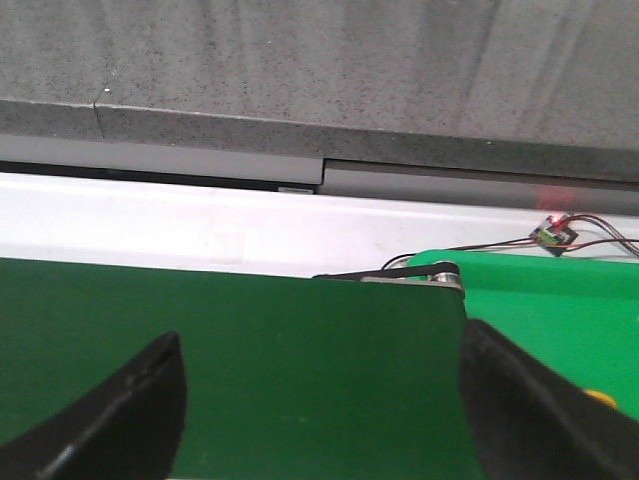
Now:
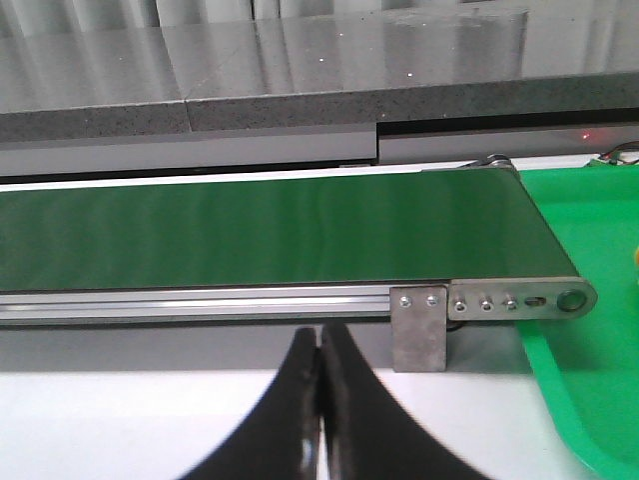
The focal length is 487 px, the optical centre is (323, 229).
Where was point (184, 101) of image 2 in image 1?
[93, 106]
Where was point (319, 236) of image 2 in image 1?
[239, 387]
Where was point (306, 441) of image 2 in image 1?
on the gripper
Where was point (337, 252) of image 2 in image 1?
[257, 422]
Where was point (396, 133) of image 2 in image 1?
[345, 164]
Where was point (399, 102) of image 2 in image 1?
[352, 141]
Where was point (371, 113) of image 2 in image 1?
[319, 148]
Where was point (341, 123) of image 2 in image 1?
[284, 152]
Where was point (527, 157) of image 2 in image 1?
[479, 206]
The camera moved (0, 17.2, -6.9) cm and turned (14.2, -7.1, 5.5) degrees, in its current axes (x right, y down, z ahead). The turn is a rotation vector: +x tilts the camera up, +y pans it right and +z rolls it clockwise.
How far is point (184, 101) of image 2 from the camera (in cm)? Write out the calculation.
Match in image 1: (93, 106)
Lens distortion: small
Without the rotation = (93, 106) rotated by (-14.2, 7.1, -5.5) degrees = (164, 250)
Disparity in y = 250 - 101 = 149 px
Pixels from centre = 250 - 229 = 21 px
Depth = (focal length × move down - pixels from centre × move ahead) / disparity = (487 × 17.2 - 21 × (-6.9)) / 149 = (8376.4 - (-144.9)) / 149 = 8521.3 / 149 = 57.2 cm
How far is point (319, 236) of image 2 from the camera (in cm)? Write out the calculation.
Match in image 1: (239, 387)
Lens distortion: small
Without the rotation = (239, 387) rotated by (-14.2, 7.1, -5.5) degrees = (317, 538)
Disparity in y = 538 - 236 = 302 px
Pixels from centre = 538 - 229 = 309 px
Depth = (focal length × move down - pixels from centre × move ahead) / disparity = (487 × 17.2 - 309 × (-6.9)) / 302 = (8376.4 - (-2132.1)) / 302 = 10508.5 / 302 = 34.8 cm
